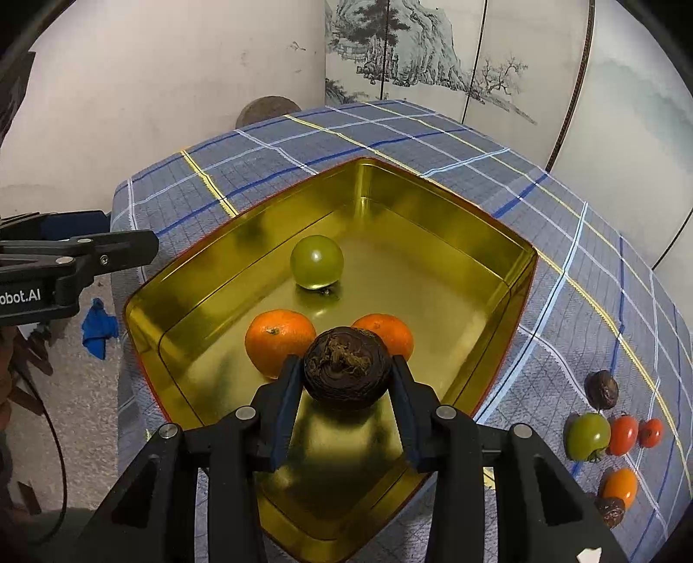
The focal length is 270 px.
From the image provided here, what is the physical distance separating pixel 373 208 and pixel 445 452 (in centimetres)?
22.5

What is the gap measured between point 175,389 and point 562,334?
0.296 metres

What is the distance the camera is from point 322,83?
136.1 centimetres

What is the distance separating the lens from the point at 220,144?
36.3 cm

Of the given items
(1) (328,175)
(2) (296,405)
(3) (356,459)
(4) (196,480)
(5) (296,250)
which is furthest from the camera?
(1) (328,175)

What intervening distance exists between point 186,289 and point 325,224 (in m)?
0.131

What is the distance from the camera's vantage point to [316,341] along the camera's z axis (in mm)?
112

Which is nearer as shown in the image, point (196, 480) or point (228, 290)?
point (196, 480)

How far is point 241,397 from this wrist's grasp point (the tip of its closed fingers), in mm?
69

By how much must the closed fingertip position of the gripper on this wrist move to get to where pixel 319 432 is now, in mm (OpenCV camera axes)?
(-14, 41, 4)

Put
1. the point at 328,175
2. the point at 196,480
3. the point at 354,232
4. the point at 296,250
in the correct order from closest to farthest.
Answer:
the point at 196,480, the point at 296,250, the point at 328,175, the point at 354,232

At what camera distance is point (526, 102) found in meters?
0.559

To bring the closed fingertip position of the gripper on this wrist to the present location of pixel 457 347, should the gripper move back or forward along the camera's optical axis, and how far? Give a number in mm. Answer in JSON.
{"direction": "forward", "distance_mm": 38}

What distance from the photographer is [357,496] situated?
4.39 inches

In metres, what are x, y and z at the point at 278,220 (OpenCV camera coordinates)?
(-0.050, -0.056, 0.195)

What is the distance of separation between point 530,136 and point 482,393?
0.950 metres

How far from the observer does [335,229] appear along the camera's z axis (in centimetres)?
22.8

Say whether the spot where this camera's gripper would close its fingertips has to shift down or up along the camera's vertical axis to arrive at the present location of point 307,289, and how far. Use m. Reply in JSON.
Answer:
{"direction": "up", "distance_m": 0.040}

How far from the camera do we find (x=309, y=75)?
1277mm

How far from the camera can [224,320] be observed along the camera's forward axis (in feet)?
0.564

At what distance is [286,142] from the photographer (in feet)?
1.157

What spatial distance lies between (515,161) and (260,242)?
49.5cm

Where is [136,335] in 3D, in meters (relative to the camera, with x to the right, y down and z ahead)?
(-0.118, 0.024, 0.116)

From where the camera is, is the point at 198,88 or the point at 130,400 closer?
the point at 130,400

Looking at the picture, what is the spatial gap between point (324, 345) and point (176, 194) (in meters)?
0.301

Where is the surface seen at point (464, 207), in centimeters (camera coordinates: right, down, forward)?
(9.7, -6.9, 19.0)

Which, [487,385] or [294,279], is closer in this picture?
[487,385]
